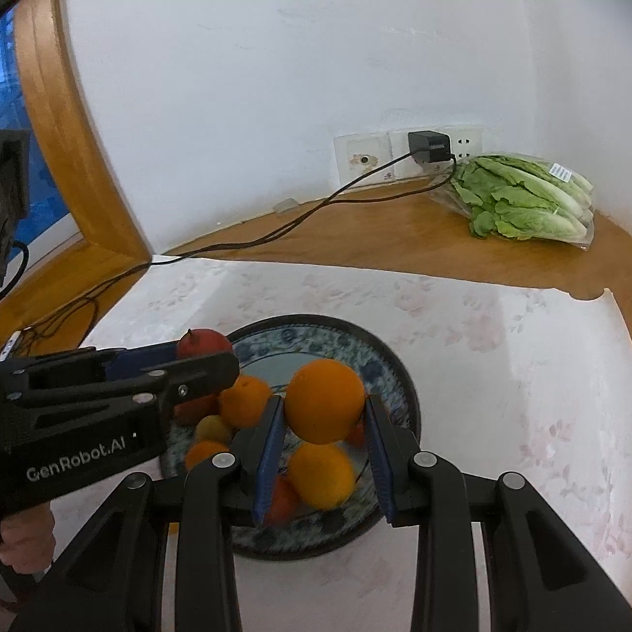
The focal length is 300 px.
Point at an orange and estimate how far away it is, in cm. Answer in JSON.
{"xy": [324, 395], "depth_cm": 10.7}
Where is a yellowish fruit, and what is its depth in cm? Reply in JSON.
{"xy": [321, 475], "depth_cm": 13.4}
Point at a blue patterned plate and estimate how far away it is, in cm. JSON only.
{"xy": [272, 347], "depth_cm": 23.2}
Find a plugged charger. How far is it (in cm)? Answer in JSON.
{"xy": [429, 146], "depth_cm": 33.8}
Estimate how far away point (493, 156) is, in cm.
30.8
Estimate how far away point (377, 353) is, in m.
0.201
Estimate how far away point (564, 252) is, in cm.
26.8
